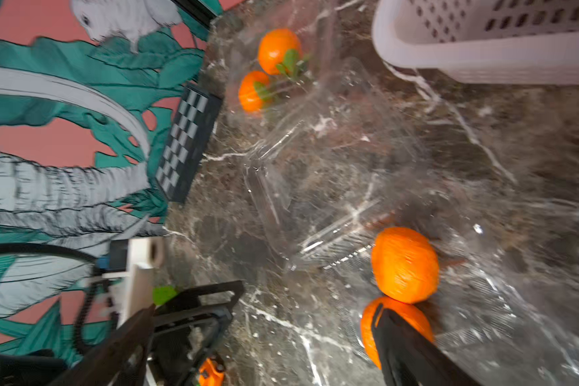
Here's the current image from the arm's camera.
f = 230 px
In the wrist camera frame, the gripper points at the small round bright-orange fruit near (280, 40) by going up.
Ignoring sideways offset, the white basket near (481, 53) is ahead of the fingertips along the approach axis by 7.8 cm.
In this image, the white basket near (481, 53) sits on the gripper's right.
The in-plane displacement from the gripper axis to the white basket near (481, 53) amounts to 11.7 cm to the right and 9.6 cm up.
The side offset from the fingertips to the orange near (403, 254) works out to 11.0 cm to the right.
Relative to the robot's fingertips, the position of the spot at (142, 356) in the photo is lower.
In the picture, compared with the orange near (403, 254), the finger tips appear lower.
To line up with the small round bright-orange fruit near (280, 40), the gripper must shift right.
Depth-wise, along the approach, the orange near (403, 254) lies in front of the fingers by 7.7 cm.
